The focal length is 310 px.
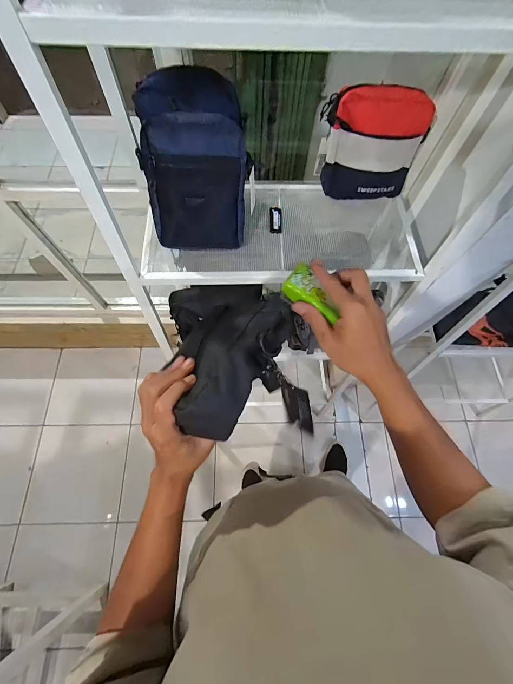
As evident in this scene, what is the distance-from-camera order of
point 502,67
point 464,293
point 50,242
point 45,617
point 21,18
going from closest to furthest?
point 21,18, point 502,67, point 464,293, point 50,242, point 45,617

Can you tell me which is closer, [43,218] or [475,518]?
[475,518]

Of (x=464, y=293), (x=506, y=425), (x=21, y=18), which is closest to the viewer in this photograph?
(x=21, y=18)

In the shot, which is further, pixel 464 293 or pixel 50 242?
pixel 50 242

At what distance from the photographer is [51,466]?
137.8 cm

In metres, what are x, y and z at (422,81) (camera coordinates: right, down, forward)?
(0.335, -0.525, 0.615)

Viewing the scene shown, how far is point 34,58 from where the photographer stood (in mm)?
290

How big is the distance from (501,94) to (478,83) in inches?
2.74

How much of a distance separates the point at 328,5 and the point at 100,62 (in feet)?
1.176

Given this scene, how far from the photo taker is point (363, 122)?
531mm

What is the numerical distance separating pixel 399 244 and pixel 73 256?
1815 millimetres

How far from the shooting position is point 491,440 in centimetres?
164.9

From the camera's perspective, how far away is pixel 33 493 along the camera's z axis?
132.1cm

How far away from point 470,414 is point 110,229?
1.712 metres

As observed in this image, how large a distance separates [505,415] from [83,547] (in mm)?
2143

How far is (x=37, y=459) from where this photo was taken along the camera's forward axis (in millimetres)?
1366

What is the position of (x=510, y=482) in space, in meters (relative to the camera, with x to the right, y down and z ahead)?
(1.343, 0.743, 1.614)

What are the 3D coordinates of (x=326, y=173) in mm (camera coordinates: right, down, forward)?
(145, -350, 635)

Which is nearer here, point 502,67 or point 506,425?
point 502,67

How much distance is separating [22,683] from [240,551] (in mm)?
1333

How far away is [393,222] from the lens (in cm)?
78.3

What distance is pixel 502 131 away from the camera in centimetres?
48.1

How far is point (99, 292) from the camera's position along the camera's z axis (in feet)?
4.108
